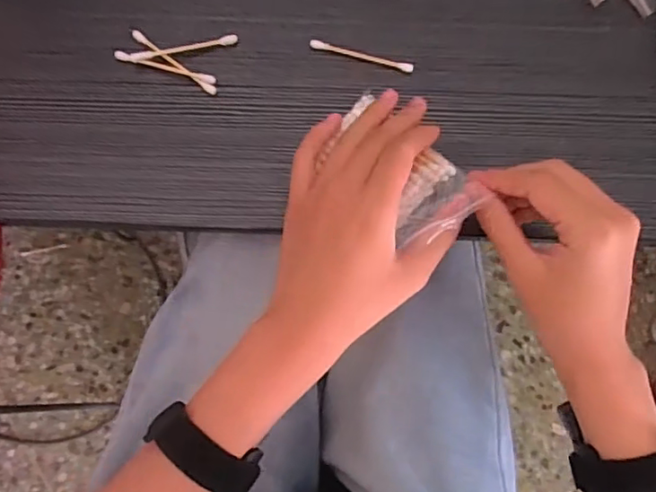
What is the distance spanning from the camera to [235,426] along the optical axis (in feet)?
0.932

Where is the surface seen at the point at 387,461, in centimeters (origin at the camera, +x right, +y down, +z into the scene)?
(4.0, 14.7, 37.4)

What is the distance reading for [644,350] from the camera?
864 mm

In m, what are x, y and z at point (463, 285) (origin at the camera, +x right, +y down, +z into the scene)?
(0.094, 0.029, 0.399)

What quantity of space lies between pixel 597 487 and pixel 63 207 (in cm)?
36.0

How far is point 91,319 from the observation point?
2.733ft

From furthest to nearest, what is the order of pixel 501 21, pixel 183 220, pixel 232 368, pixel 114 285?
pixel 114 285
pixel 501 21
pixel 183 220
pixel 232 368

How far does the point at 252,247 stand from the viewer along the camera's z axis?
0.377m

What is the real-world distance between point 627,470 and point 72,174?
0.372 m

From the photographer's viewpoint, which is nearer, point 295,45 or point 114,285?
point 295,45

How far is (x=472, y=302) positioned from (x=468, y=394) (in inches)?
2.55

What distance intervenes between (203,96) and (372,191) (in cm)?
15.6

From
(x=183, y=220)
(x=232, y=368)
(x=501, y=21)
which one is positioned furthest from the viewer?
(x=501, y=21)

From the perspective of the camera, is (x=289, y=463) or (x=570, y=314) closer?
(x=570, y=314)

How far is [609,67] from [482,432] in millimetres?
262

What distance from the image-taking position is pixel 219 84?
381 millimetres

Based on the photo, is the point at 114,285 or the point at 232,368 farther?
the point at 114,285

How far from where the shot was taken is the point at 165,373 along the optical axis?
0.392 metres

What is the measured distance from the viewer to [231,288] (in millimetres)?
380

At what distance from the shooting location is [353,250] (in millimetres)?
290

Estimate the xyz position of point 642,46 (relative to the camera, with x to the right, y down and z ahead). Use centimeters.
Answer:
(21.0, -13.1, 40.0)

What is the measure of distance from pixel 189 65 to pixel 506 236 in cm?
23.2

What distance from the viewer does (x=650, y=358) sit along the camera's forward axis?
34.62 inches
